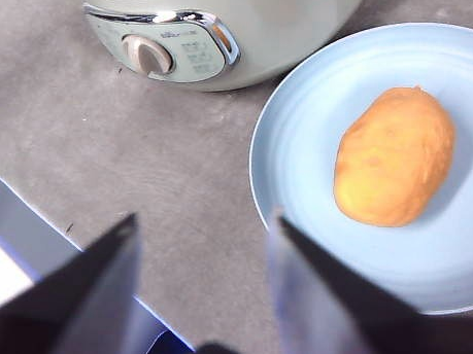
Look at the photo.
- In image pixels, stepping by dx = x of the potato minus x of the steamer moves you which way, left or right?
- right
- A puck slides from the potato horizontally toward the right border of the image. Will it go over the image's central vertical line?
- no
